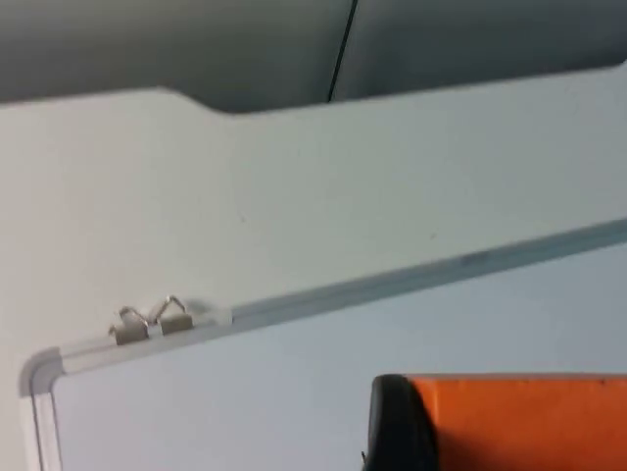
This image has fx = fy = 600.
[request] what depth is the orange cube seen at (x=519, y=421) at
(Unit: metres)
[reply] 0.109 m.
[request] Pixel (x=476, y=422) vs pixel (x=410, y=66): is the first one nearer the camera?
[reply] Yes.
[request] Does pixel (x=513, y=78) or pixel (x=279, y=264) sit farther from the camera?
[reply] Pixel (x=513, y=78).
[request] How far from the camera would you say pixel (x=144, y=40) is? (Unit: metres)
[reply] 0.456 m.
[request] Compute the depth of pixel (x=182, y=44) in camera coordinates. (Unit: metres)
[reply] 0.467 m.
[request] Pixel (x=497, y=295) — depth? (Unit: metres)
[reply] 0.415 m.
